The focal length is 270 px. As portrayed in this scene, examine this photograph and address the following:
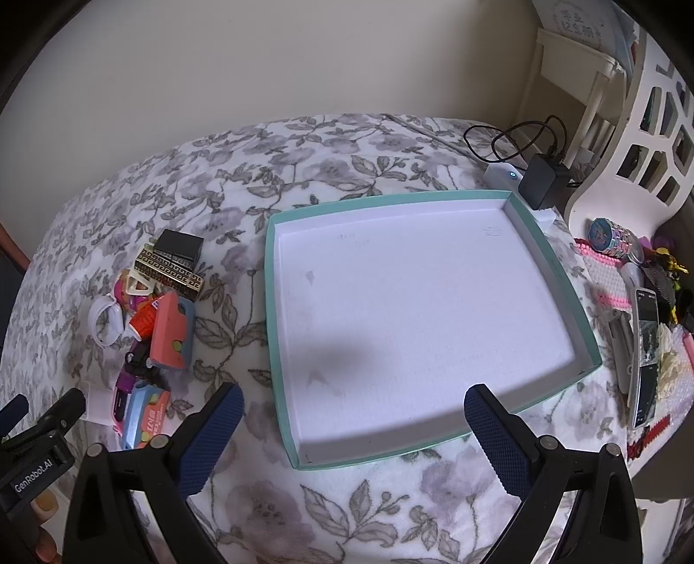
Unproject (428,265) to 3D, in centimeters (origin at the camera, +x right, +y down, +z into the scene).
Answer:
(8.0, -1.7, 25.4)

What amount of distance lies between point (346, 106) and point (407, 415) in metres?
0.530

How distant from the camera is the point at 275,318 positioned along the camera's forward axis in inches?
8.16

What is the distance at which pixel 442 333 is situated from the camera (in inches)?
8.54

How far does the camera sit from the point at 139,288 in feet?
0.753

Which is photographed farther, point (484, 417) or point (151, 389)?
point (151, 389)

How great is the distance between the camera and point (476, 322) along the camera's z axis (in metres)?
0.221

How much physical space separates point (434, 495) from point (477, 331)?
0.145 metres

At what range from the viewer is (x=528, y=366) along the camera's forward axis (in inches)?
7.68

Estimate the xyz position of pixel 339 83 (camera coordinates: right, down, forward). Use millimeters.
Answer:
(-16, -387, 416)

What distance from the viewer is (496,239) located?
0.889ft

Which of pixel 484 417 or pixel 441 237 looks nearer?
pixel 484 417

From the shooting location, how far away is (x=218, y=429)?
77mm

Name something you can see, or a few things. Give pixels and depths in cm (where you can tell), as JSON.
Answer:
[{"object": "phone", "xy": [646, 361]}, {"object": "empty teal tray", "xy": [277, 330]}, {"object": "pink mat", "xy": [602, 271]}, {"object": "black adapter", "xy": [543, 180], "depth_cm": 23.0}]

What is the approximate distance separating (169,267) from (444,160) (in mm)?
384

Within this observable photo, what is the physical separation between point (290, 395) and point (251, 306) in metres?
0.093

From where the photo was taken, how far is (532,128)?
1.453ft

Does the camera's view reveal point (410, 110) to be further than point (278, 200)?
Yes
